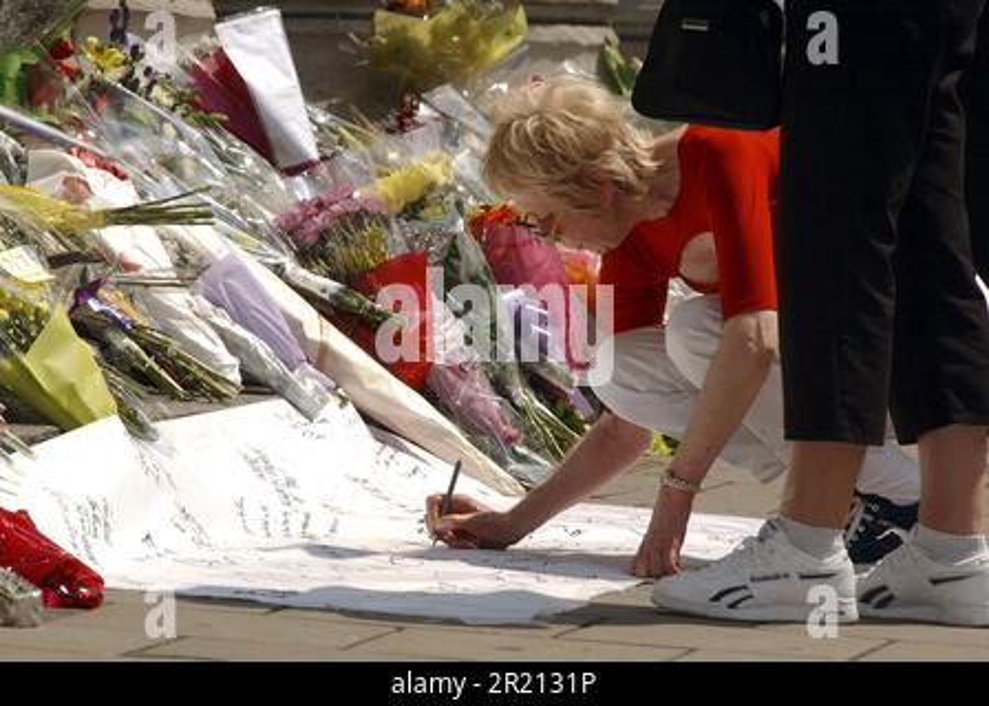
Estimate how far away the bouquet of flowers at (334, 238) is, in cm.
1494.5
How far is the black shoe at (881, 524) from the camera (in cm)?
1171.9
